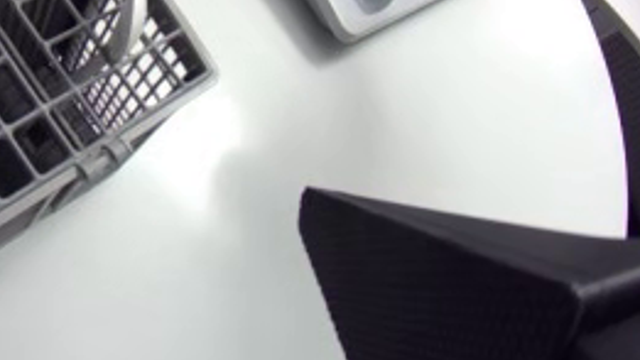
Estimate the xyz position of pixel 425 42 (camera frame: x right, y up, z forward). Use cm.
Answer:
(9.7, 11.5, 48.0)

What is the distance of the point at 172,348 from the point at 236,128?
0.456 feet

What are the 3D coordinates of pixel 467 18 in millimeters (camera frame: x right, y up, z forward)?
(156, 153, 538)

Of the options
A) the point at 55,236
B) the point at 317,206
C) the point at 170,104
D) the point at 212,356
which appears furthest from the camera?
the point at 212,356

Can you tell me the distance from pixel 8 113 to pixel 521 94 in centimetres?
50.7

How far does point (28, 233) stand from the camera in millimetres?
250

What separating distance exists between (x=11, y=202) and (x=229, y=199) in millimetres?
183

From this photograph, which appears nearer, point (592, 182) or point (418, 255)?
point (418, 255)

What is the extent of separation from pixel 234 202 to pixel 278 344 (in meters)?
0.089

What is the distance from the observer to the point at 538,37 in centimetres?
62.1

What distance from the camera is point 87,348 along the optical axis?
254 mm

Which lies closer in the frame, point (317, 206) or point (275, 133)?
point (317, 206)

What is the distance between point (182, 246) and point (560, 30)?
58.5 centimetres

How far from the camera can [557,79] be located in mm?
616

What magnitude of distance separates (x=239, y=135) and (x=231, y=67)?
0.047 metres

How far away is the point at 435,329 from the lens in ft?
0.251

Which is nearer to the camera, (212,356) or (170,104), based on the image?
(170,104)

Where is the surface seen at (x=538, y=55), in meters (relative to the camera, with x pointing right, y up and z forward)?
(0.261, 0.127, 0.606)

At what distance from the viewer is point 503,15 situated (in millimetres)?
587

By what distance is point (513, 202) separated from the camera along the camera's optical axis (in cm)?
48.8

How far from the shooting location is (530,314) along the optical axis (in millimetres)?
60

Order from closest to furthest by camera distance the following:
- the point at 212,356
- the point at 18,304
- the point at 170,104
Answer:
1. the point at 170,104
2. the point at 18,304
3. the point at 212,356

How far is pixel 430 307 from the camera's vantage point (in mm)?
77
